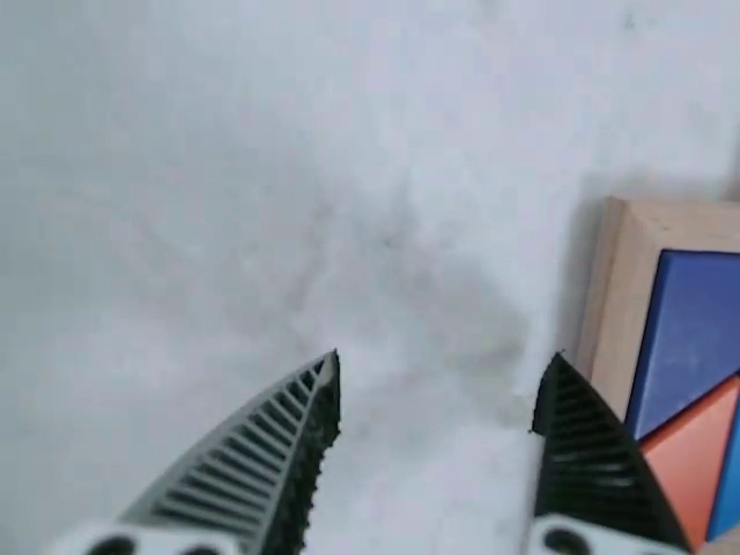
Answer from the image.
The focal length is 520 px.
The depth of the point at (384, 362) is 12.5 cm.
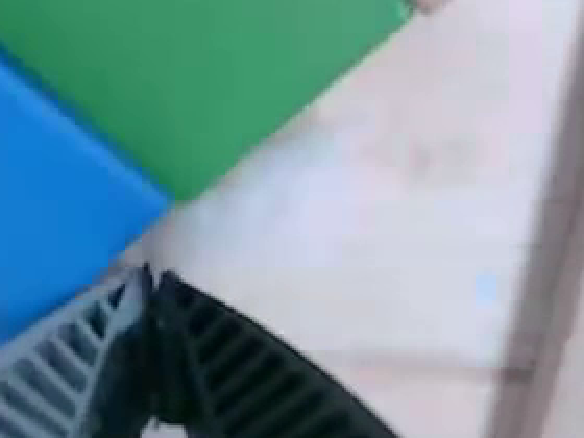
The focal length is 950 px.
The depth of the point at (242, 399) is 10.7 cm.
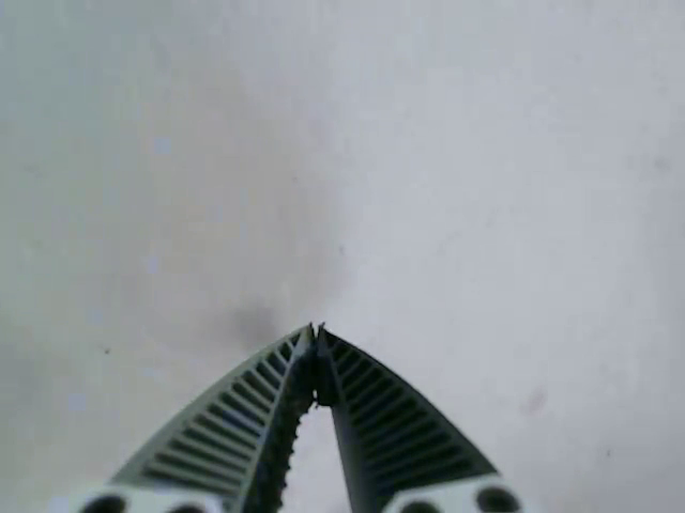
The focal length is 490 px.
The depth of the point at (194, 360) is 12.9 cm.
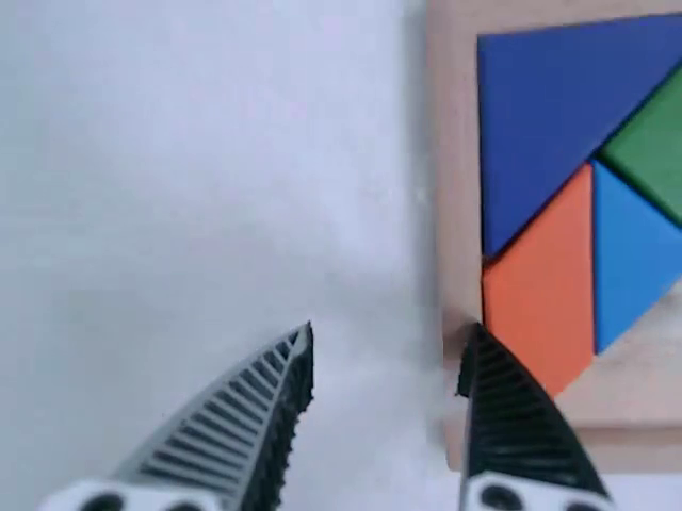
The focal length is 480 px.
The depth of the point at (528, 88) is 9.9 cm.
